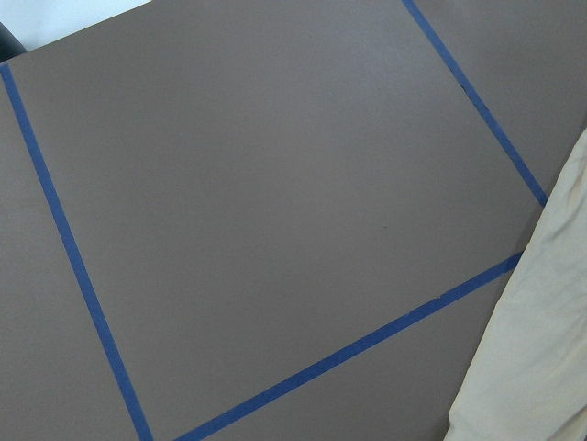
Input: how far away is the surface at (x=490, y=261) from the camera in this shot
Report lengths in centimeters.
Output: 37.8 cm
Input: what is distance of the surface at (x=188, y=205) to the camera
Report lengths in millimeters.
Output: 388 mm
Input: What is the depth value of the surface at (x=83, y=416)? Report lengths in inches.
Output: 13.5 in
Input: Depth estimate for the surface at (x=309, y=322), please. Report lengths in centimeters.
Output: 36.3 cm
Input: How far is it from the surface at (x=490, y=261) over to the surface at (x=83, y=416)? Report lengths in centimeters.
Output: 36.7 cm
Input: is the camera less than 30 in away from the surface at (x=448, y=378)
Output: Yes
